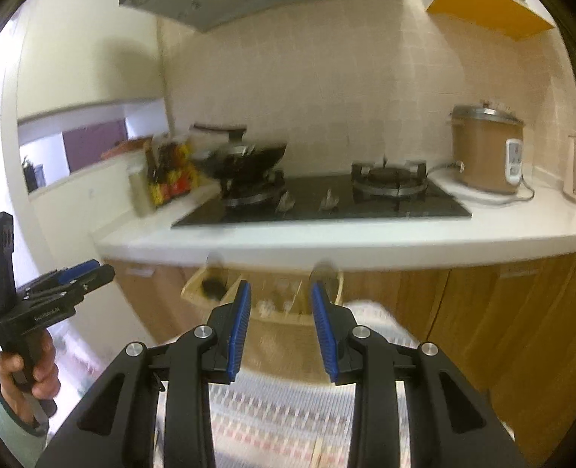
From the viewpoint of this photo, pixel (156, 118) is 91 centimetres away.
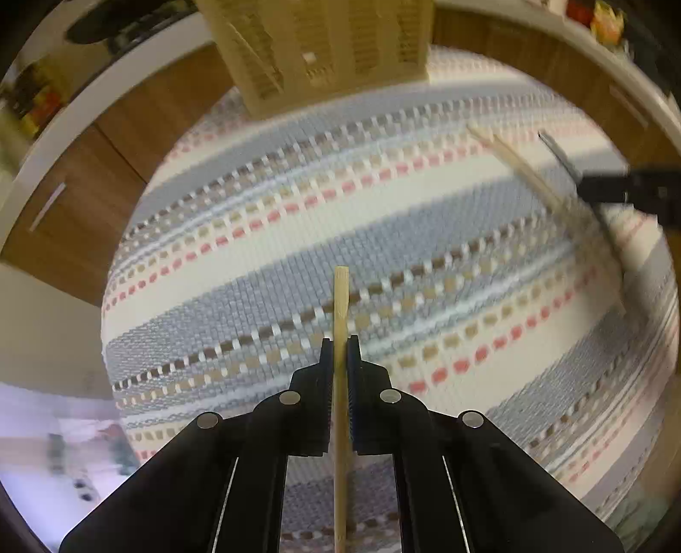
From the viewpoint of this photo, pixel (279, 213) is 16 centimetres away.
